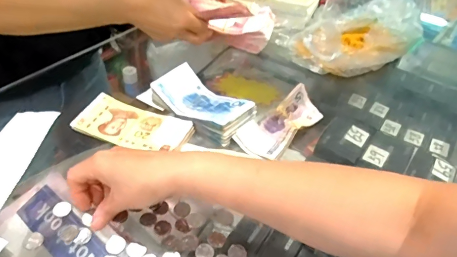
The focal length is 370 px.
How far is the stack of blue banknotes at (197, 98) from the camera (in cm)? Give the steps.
Endpoints: (162, 75), (240, 126)
True span ~ 13.2 cm
Span in pixels = sqrt((240 - 162)**2 + (126 - 75)**2) = 93 px
Distance from the camera = focal length * true span / span in pixels = 370 * 13.2 / 93 = 52.5 cm
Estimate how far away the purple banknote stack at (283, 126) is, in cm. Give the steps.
Endpoints: (244, 152), (311, 102)
True span ~ 11.4 cm
Span in pixels = sqrt((311 - 244)**2 + (152 - 102)**2) = 84 px
Distance from the camera = focal length * true span / span in pixels = 370 * 11.4 / 84 = 50.2 cm
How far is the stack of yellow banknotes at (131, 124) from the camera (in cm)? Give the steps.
Endpoints: (83, 109), (183, 143)
True span ~ 14.1 cm
Span in pixels = sqrt((183 - 83)**2 + (143 - 109)**2) = 106 px
Distance from the camera = focal length * true span / span in pixels = 370 * 14.1 / 106 = 49.2 cm
